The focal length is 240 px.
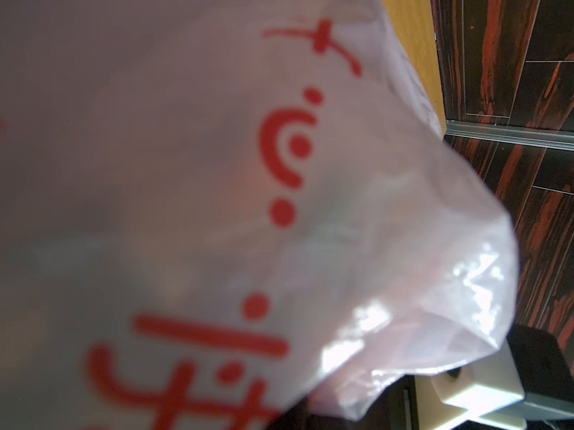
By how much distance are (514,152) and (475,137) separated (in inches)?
4.38

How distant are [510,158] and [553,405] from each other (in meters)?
0.850

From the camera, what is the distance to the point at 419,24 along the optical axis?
0.408 meters

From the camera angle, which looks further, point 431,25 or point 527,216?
point 527,216

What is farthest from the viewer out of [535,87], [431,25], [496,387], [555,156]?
[555,156]

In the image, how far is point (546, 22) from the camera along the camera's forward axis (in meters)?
0.384

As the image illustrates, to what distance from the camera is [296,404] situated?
2.89 inches

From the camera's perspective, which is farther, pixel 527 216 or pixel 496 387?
pixel 527 216

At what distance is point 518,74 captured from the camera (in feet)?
1.646

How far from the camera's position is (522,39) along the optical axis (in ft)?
1.412

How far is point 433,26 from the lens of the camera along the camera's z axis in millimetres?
448

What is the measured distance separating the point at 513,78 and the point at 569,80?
3.67 inches

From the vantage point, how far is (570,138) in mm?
590

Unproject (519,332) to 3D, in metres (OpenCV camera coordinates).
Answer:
(0.103, 0.049, 0.099)

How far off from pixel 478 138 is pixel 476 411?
888 mm

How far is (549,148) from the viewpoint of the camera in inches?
24.77

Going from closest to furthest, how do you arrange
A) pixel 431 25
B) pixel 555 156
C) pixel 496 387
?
1. pixel 496 387
2. pixel 431 25
3. pixel 555 156

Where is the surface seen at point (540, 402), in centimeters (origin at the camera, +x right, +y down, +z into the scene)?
(9.9, 6.8, 8.6)

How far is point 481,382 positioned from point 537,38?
2.052ft

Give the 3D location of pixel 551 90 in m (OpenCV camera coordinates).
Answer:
(0.590, -0.260, 0.500)

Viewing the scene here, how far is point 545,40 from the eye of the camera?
41.2 cm

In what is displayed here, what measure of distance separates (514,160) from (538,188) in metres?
0.097

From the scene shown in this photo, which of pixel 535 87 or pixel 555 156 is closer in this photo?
pixel 535 87
